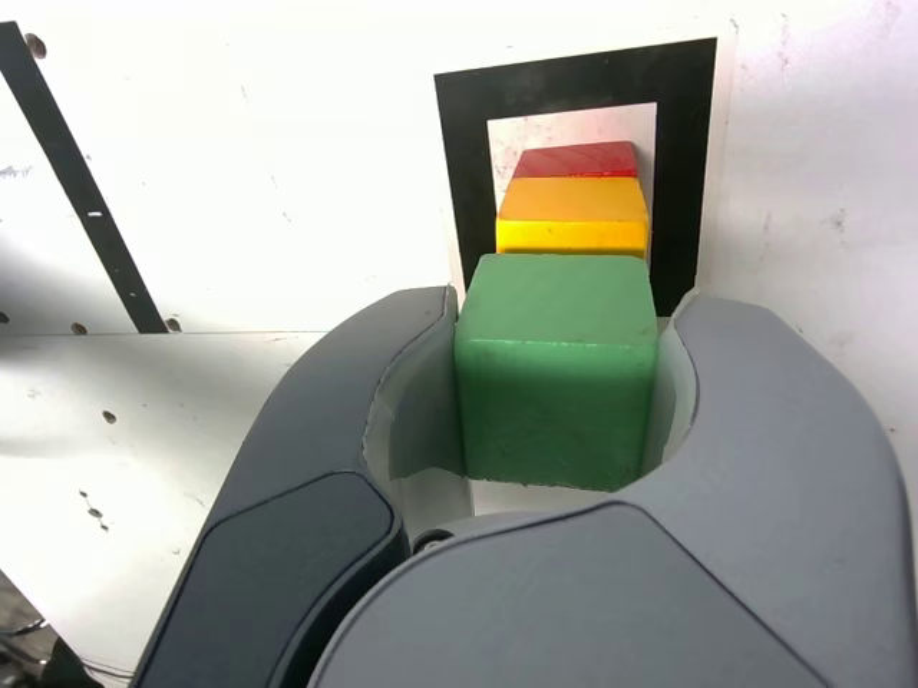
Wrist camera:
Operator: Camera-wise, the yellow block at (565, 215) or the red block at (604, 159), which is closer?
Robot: The yellow block.
